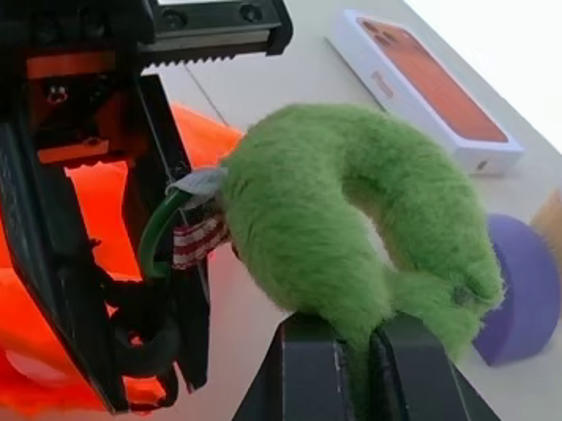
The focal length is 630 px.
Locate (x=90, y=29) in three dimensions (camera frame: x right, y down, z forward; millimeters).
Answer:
(-40, -38, 137)

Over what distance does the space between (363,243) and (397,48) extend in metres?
0.485

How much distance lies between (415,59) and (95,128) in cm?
43.4

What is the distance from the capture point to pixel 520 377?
1.113 feet

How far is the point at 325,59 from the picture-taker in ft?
1.755

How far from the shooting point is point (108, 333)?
5.14 inches

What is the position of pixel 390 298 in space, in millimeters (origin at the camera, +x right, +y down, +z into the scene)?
(17, 14, 95)

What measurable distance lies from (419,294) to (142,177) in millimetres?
87

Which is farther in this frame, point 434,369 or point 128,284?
point 128,284

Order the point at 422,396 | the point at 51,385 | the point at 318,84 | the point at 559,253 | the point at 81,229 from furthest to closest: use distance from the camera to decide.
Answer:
the point at 318,84 > the point at 559,253 > the point at 51,385 > the point at 81,229 > the point at 422,396

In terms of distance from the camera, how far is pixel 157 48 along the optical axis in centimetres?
15.0

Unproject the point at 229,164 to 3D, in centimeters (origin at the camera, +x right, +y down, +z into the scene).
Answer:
(-0.8, -0.7, 10.3)

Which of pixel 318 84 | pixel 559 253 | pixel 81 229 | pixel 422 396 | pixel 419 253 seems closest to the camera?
pixel 422 396

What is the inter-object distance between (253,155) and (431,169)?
33 millimetres

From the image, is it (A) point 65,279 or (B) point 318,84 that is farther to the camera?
(B) point 318,84

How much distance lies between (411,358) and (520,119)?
62.0 cm

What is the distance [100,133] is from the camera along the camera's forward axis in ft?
0.539

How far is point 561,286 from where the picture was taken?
0.368m

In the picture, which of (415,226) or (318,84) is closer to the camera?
(415,226)

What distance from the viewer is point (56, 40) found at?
133 mm

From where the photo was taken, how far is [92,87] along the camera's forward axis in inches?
5.97

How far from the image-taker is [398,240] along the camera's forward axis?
107 millimetres
